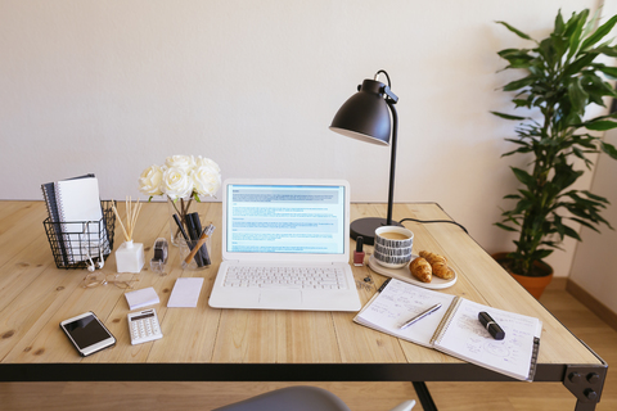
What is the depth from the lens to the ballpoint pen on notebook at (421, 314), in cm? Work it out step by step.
Opposite edges: (399, 328), (441, 304)
Real span parallel to the image plane ≈ 11.5 cm
Span in the image = √((441 - 399)² + (328 - 304)²) = 48 px
Focal length ≈ 420 px
Distance from the camera = focal length · real span / span in the image = 420 · 11.5 / 48 = 100.6 cm
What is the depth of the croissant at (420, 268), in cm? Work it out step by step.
Opposite edges: (420, 256), (420, 281)
Real span parallel to the image plane ≈ 6.9 cm
Span in the image = 281 - 256 = 25 px
Distance from the camera = focal length · real span / span in the image = 420 · 6.9 / 25 = 115.9 cm
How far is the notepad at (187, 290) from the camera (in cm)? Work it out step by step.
Opposite edges: (167, 306), (203, 278)
Real span parallel to the image plane ≈ 11.9 cm
Span in the image = √((203 - 167)² + (306 - 278)²) = 46 px
Distance from the camera = focal length · real span / span in the image = 420 · 11.9 / 46 = 108.7 cm
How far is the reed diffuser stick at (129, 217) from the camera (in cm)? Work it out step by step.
Opposite edges: (112, 200), (129, 242)
Real span parallel to the image plane ≈ 12.7 cm
Span in the image = √((129 - 112)² + (242 - 200)²) = 45 px
Distance from the camera = focal length · real span / span in the image = 420 · 12.7 / 45 = 118.5 cm
